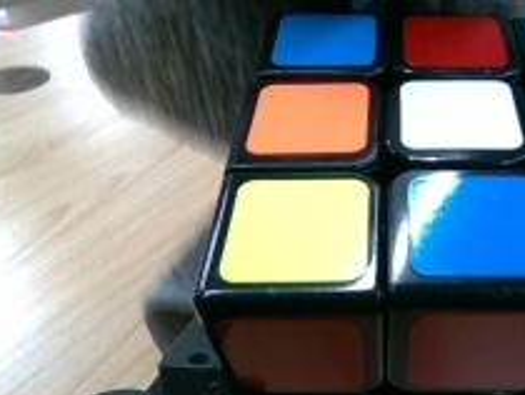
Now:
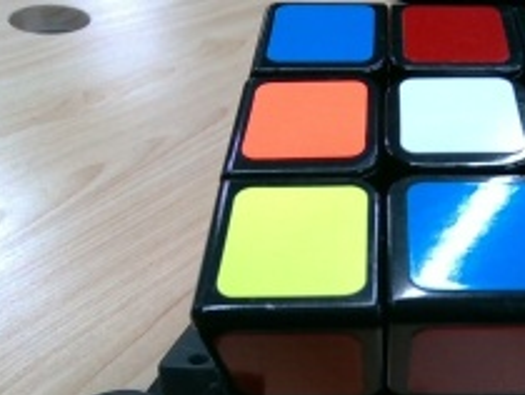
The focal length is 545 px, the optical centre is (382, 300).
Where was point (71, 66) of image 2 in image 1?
[34, 119]
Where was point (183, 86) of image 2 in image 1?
[141, 125]
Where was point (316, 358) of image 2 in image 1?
on the gripper
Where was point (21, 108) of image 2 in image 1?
out of view
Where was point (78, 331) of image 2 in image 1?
[54, 355]
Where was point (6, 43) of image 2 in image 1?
out of view
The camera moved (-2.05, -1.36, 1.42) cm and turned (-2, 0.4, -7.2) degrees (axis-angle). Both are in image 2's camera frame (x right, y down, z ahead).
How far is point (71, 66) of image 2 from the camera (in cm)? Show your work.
Match in image 1: (34, 119)
Lens distortion: small
Corrected for the turn = (34, 119) rotated by (2, -0.4, 7.2) degrees = (51, 53)
Shift in x = 51 - 71 = -20 px
Pixels from centre = 51 - 382 = -331 px
Depth = (focal length * move right - pixels from centre * move ahead) / shift = (545 * (-2.05) - (-331) * 1.42) / (-20) = (-1117.25 - (-470.02)) / (-20) = -647.23 / (-20) = 32.4 cm
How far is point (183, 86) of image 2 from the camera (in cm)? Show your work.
Match in image 1: (141, 125)
Lens distortion: small
Corrected for the turn = (141, 125) rotated by (2, -0.4, 7.2) degrees = (159, 74)
Shift in x = 159 - 183 = -24 px
Pixels from centre = 159 - 382 = -223 px
Depth = (focal length * move right - pixels from centre * move ahead) / shift = (545 * (-2.05) - (-223) * 1.42) / (-24) = (-1117.25 - (-316.66)) / (-24) = -800.59 / (-24) = 33.4 cm
